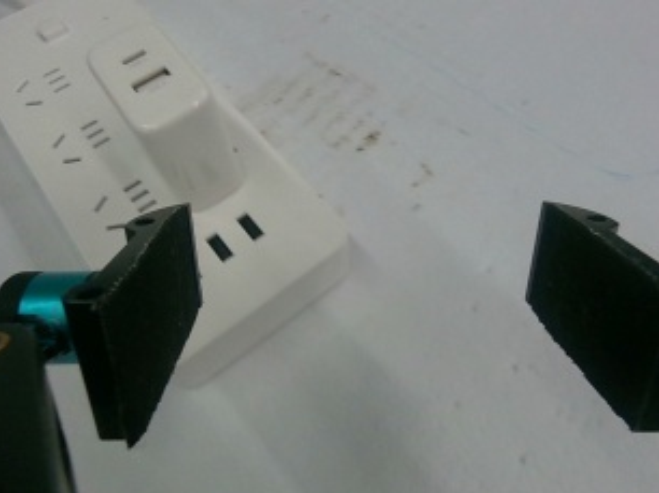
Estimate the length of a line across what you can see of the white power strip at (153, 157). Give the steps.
True size: about 8.3 cm
Endpoints: (66, 223), (226, 103)
Size in pixels = sqrt((226 - 66)^2 + (223 - 103)^2) = 200 px
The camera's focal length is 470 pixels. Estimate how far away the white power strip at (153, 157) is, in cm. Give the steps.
Depth = focal length * true size / size in pixels = 470 * 8.3 / 200 = 19.5 cm
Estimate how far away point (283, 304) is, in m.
0.176
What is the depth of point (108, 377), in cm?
7.5
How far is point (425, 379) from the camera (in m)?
0.181
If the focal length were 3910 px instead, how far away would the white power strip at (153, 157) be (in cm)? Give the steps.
Depth = focal length * true size / size in pixels = 3910 * 8.3 / 200 = 162.3 cm
